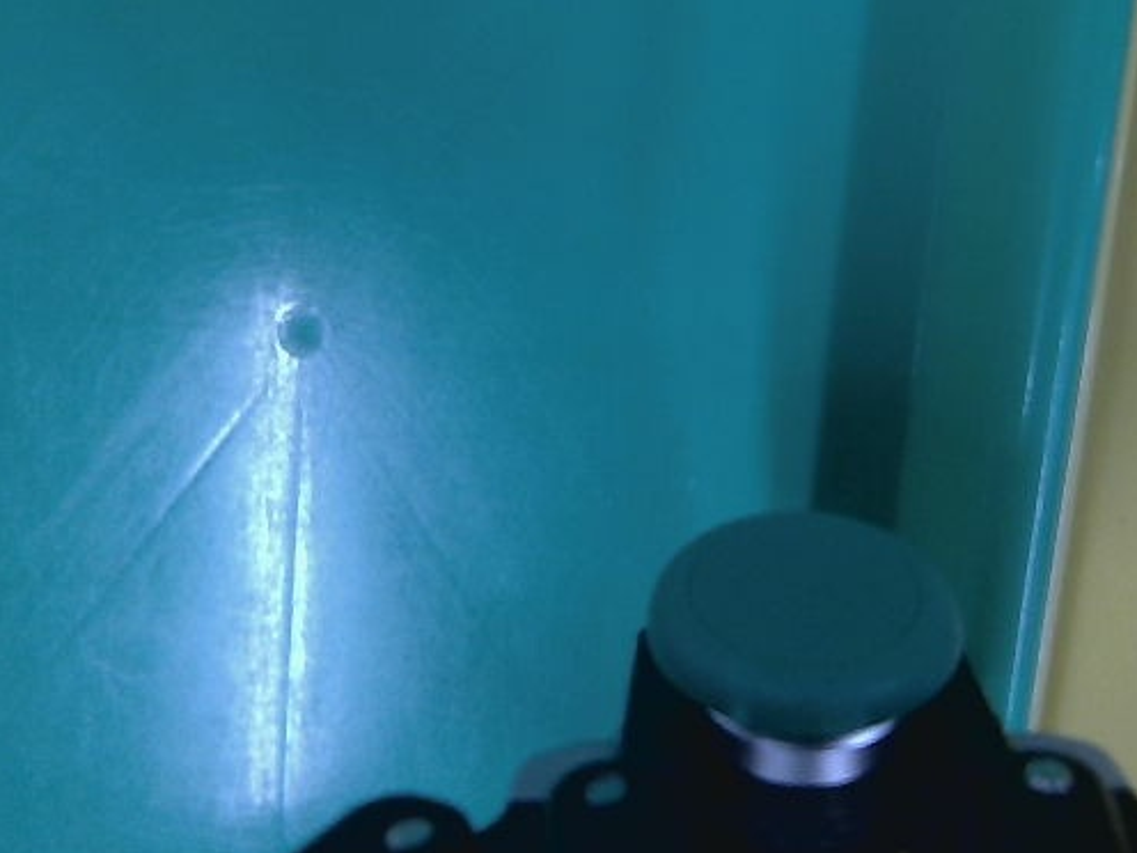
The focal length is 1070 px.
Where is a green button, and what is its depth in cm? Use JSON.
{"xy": [805, 627], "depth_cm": 13.2}
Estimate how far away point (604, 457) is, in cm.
19.1
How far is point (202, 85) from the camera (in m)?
0.181
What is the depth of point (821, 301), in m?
0.188
